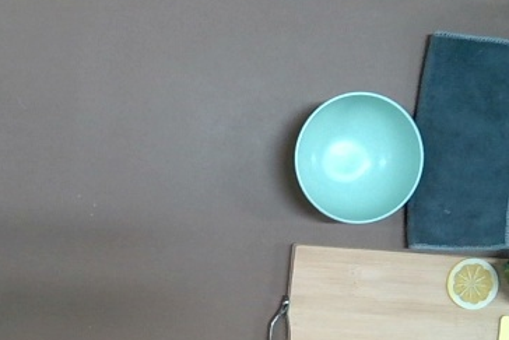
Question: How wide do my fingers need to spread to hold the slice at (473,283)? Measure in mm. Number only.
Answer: 58

